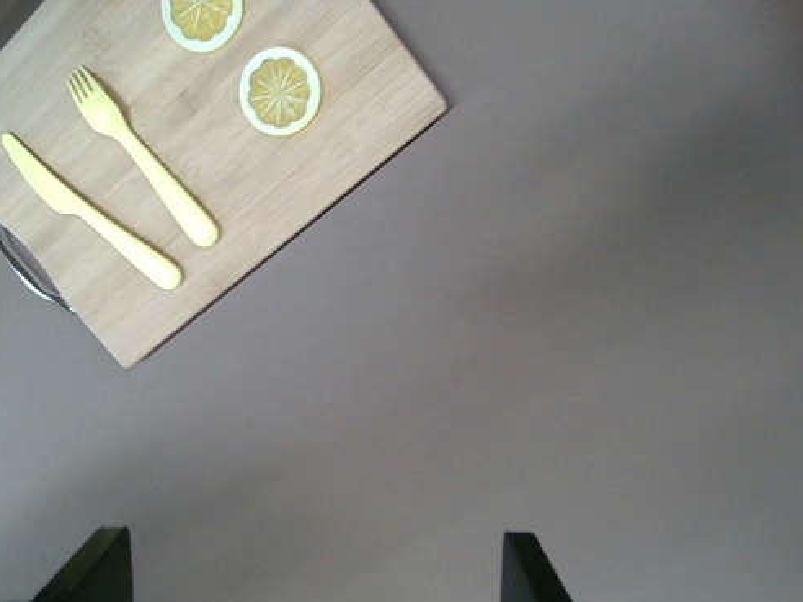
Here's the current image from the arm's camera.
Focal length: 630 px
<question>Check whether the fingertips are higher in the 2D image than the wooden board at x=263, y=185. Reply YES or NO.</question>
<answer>NO</answer>
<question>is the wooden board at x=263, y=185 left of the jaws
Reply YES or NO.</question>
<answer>YES</answer>
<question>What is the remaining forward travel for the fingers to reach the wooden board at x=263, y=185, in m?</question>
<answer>0.320m</answer>
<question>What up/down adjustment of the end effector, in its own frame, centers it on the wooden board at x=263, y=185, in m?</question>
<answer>up by 0.119m</answer>
